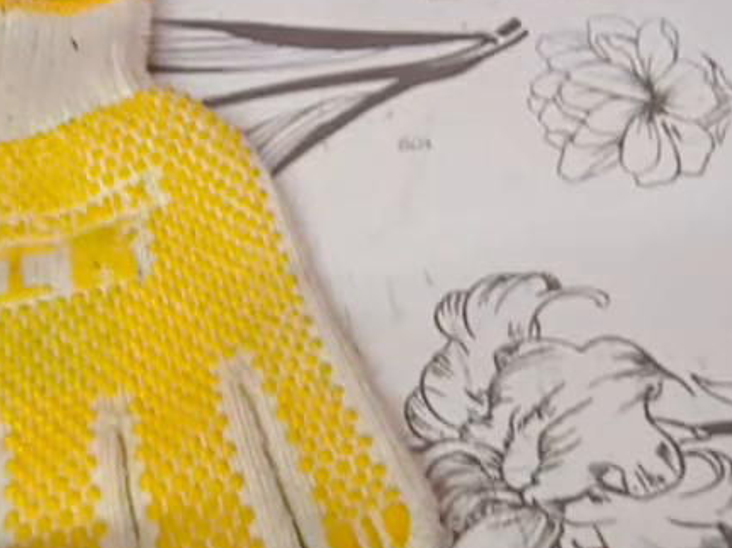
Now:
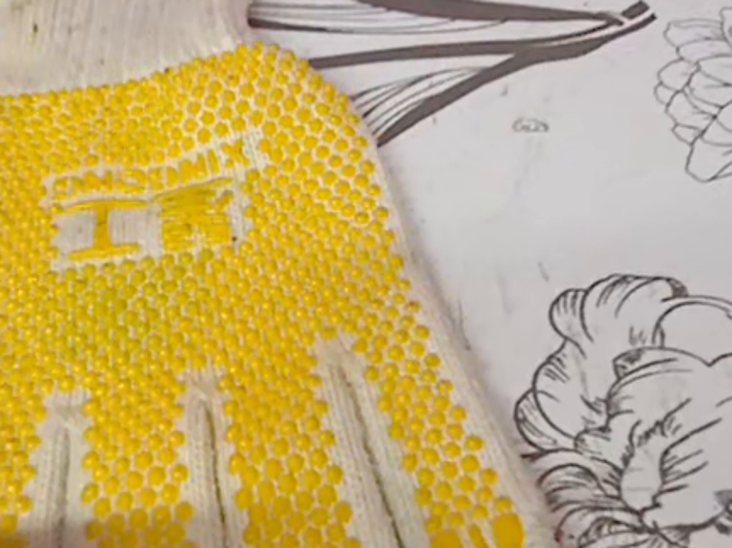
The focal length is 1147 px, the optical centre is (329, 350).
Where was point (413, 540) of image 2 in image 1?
[311, 535]
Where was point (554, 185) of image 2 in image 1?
[437, 197]
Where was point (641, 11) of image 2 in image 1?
[514, 28]
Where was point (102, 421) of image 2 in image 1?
[21, 452]
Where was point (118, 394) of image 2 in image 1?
[35, 426]
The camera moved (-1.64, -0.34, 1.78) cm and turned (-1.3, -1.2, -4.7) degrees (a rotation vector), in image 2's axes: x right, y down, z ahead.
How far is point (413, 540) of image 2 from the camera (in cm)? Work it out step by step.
In image 1: (311, 535)
Lens distortion: small, but non-square pixels can throw off triangulation
Depth by eye ≈ 20.6 cm
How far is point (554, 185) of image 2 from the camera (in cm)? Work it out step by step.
In image 1: (437, 197)
Lens distortion: small, but non-square pixels can throw off triangulation
Depth by eye ≈ 26.7 cm
